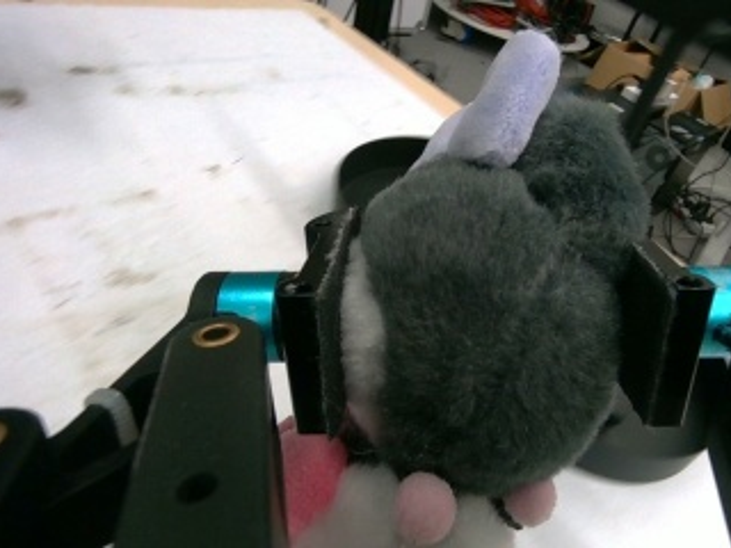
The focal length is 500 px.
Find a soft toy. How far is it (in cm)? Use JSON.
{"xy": [489, 247], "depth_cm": 8.8}
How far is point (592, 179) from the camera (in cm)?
9.4
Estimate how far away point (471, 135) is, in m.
0.099
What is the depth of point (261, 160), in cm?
37.3
